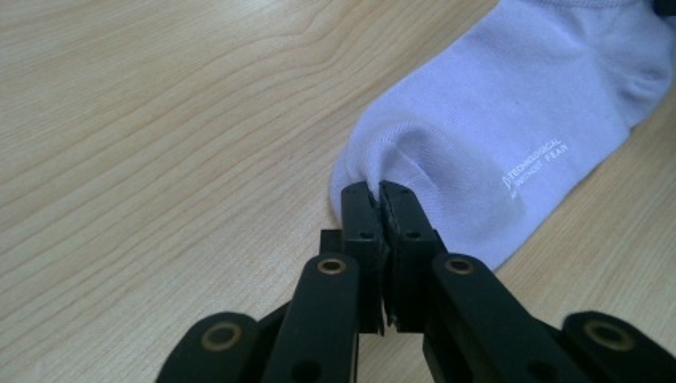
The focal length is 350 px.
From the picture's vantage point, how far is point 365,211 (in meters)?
0.091

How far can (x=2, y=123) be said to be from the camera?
0.160 metres

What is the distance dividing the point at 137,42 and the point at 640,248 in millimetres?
273

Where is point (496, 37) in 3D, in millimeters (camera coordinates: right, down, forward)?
(85, -83, 185)

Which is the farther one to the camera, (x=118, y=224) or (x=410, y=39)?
(x=410, y=39)

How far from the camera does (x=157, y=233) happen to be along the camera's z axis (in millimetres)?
146

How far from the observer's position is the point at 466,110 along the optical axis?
173 mm

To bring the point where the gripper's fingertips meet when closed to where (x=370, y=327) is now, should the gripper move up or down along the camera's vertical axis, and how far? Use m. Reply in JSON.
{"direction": "down", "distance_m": 0.024}

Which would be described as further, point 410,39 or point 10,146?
point 410,39

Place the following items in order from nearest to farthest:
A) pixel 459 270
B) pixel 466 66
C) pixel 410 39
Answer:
pixel 459 270, pixel 466 66, pixel 410 39

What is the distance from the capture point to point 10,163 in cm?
15.3

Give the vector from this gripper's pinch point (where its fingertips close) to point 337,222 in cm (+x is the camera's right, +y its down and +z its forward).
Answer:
(-1.0, 0.6, 4.0)

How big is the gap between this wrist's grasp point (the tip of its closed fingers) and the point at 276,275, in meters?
0.053

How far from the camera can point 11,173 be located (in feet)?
0.495

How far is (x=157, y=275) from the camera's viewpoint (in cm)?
13.9

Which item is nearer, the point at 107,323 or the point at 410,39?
the point at 107,323

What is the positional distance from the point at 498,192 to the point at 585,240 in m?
0.053

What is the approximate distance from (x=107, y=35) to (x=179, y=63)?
0.144 ft

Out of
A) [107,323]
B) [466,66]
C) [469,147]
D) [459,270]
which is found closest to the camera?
[459,270]

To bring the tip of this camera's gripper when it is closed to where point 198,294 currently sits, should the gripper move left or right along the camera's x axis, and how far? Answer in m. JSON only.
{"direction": "left", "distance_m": 0.065}

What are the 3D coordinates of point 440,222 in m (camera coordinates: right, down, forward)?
(0.041, 0.012, 0.139)

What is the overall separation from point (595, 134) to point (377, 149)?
13.7cm

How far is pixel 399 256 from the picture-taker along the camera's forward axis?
0.078 metres

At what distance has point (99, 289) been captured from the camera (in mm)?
135

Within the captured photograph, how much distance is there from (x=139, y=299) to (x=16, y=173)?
3.25 inches

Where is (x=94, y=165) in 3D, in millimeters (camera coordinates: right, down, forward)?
(-110, -12, 156)

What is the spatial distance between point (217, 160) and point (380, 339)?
0.106 meters
